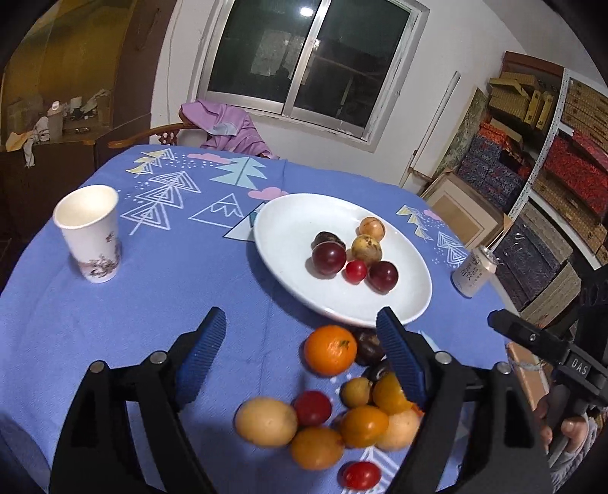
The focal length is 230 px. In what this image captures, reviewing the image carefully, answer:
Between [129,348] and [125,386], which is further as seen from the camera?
[129,348]

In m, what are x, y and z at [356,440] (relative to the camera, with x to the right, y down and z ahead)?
(0.041, 0.141, 0.126)

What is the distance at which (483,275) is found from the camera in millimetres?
323

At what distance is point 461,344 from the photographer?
265 mm

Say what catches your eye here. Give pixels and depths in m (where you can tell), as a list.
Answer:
- white oval plate (289, 236): 0.322 m
- white paper cup (89, 238)

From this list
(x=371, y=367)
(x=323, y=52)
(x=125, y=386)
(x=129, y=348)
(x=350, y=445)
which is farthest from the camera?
(x=323, y=52)

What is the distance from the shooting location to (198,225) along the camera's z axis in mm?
296

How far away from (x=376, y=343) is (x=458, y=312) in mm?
219

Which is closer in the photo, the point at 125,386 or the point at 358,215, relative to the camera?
the point at 125,386

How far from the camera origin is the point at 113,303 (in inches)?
6.75

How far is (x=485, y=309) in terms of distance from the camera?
34.6 cm

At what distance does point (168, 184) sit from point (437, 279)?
1.652 ft

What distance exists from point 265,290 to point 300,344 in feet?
0.233

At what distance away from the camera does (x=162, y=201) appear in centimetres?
30.9

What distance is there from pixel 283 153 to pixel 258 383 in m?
1.326

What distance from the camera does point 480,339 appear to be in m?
0.282

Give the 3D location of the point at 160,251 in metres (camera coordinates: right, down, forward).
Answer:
(-0.165, 0.002, 0.242)

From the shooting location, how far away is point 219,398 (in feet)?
0.493
